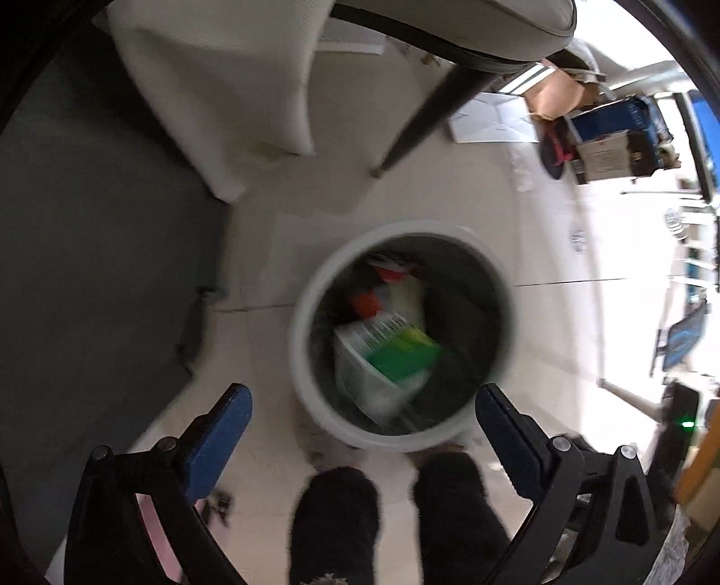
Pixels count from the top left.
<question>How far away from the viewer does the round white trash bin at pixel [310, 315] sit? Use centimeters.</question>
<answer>about 23.9 centimetres</answer>
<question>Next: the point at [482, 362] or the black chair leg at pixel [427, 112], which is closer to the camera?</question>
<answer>the black chair leg at pixel [427, 112]</answer>
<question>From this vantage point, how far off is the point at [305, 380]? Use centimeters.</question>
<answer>about 24.7 centimetres</answer>
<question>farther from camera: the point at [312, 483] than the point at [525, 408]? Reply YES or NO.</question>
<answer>NO</answer>
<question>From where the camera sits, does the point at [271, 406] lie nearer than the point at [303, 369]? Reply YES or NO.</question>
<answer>NO</answer>
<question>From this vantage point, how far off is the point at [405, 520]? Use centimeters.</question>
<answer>about 64.0 centimetres</answer>
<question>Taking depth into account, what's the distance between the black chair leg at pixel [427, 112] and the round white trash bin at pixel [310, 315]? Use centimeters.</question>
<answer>about 21.5 centimetres</answer>
